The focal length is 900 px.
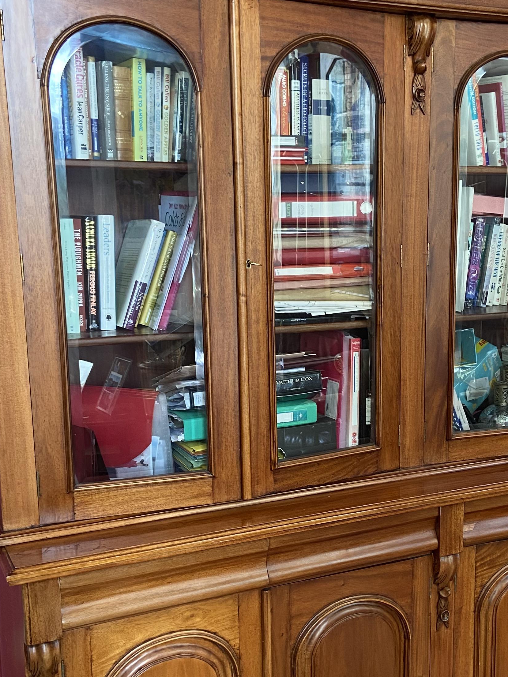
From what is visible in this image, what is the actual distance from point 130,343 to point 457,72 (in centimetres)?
91

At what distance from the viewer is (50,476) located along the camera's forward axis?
1.71m

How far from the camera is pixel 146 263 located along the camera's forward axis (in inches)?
70.9

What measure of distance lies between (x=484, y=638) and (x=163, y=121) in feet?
4.63

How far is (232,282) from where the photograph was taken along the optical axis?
180 centimetres

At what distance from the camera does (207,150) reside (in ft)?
5.76

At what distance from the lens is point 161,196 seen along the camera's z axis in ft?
5.87

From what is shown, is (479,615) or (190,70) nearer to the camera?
(190,70)

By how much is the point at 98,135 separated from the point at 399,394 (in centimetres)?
83

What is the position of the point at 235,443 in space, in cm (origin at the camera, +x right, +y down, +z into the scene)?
(-4, 22, 185)

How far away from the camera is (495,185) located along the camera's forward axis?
6.81 ft

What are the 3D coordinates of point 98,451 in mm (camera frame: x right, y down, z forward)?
(-300, 220, 1777)

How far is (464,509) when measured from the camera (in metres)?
2.06

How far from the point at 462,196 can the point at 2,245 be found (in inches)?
39.7

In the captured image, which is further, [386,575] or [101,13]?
[386,575]

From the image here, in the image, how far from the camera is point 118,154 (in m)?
1.75

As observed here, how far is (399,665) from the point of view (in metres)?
2.05

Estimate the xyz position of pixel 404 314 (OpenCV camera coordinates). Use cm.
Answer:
(33, -5, 198)

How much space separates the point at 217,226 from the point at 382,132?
1.37 ft

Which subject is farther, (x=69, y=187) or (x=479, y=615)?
(x=479, y=615)

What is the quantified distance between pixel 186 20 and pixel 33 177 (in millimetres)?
405
